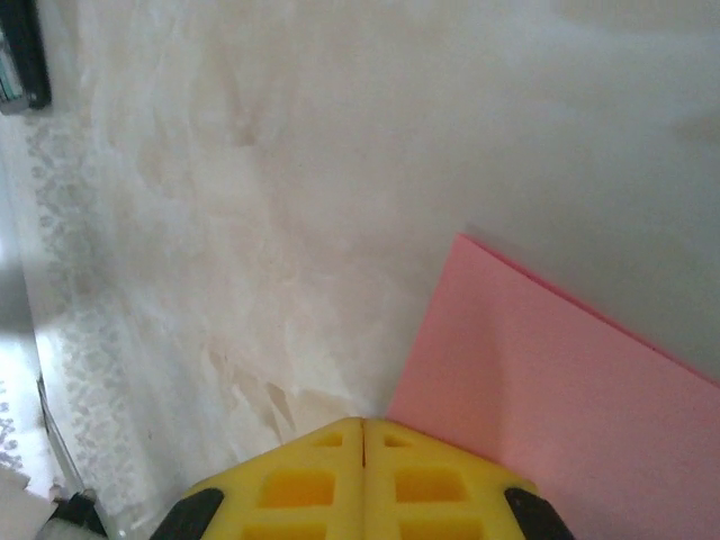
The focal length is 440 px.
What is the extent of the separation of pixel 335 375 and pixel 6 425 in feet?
2.214

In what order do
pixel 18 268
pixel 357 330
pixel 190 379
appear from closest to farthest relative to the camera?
pixel 357 330
pixel 190 379
pixel 18 268

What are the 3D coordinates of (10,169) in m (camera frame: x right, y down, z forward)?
(-0.339, -0.102, 0.425)

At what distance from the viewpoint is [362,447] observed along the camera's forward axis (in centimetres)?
7.7

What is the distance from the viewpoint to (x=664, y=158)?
4.9 cm

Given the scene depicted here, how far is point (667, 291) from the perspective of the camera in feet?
0.169

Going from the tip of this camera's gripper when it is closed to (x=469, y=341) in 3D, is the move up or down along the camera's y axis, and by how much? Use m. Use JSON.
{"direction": "up", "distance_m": 0.024}

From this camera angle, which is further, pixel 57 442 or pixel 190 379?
pixel 57 442

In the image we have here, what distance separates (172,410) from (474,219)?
173 millimetres

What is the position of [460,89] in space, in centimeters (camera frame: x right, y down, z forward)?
(1.5, -2.8, 6.6)

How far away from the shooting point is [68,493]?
52.8 centimetres

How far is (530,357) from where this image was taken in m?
0.065

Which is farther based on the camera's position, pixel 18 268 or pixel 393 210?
pixel 18 268

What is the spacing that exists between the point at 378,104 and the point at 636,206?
0.045 meters

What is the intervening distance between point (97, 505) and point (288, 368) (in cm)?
40.8

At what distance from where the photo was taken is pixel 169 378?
0.616 feet

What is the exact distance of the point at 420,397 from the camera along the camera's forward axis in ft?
0.269

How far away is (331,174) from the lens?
9.0cm

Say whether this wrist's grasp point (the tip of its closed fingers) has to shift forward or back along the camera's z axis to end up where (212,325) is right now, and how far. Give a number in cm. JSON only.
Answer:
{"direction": "forward", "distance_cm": 5.3}

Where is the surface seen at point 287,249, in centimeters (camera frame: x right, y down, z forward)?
(-1.7, -0.6, 10.6)

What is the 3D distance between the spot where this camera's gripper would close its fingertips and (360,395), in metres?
0.010

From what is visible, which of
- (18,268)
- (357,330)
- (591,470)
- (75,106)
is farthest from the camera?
(18,268)

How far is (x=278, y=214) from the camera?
0.106 m

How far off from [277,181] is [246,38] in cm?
3.4

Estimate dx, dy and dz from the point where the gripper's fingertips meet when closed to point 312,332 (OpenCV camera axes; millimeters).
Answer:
(-12, -22, 12)

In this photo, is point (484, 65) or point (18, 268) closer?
point (484, 65)
